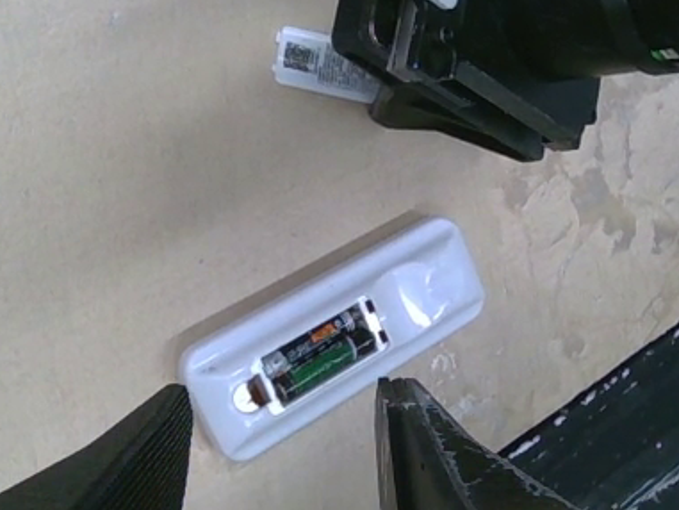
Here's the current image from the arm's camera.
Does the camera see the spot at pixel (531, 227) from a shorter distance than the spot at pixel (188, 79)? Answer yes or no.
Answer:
no
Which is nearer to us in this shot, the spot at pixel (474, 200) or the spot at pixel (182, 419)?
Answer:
The spot at pixel (182, 419).
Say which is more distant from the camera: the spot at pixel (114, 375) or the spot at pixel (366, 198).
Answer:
The spot at pixel (366, 198) is further away.
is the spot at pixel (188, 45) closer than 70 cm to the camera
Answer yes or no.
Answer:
yes
